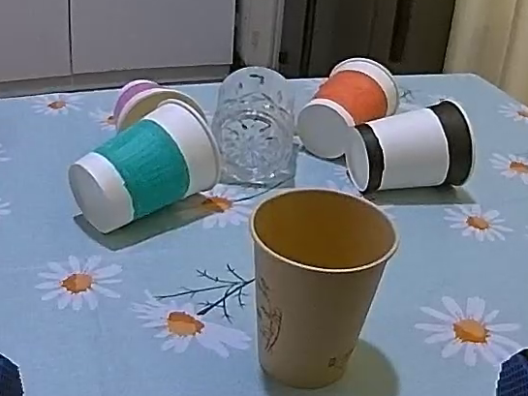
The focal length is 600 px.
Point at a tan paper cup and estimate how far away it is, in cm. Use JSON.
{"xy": [322, 286], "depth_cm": 25.9}
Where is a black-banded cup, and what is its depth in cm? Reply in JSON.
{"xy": [412, 150], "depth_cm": 45.9}
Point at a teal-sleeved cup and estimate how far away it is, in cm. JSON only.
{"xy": [145, 165], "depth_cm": 39.6}
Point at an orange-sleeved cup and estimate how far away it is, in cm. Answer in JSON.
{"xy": [349, 108], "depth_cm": 51.3}
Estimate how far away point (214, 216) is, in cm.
43.9
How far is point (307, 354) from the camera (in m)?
0.29
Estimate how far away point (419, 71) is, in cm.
146.2
